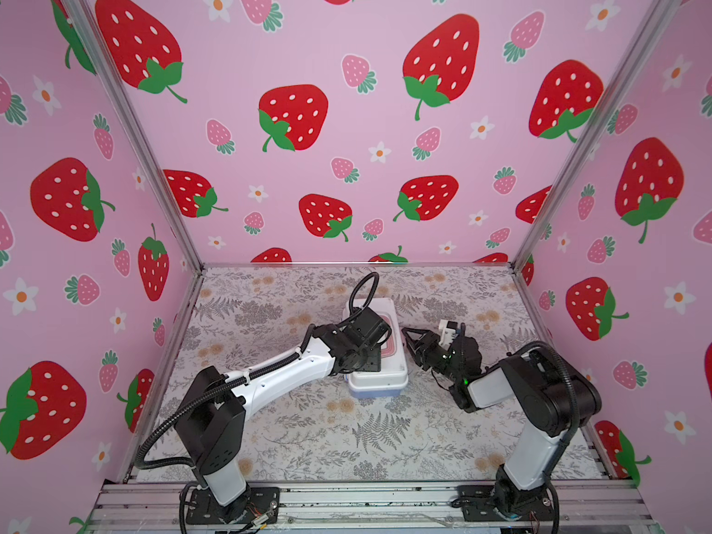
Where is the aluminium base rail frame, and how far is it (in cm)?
(583, 502), 77.4 cm
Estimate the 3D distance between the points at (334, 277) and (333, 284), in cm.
3.6
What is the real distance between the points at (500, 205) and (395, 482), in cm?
88.5
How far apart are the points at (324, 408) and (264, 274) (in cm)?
54.8
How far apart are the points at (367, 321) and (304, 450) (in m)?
0.408
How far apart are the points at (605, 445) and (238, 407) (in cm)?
96.5
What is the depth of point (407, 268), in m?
1.240
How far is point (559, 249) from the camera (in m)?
1.048
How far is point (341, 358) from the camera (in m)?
0.593
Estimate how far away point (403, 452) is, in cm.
83.3
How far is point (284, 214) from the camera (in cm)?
111.9
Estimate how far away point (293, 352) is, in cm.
54.9
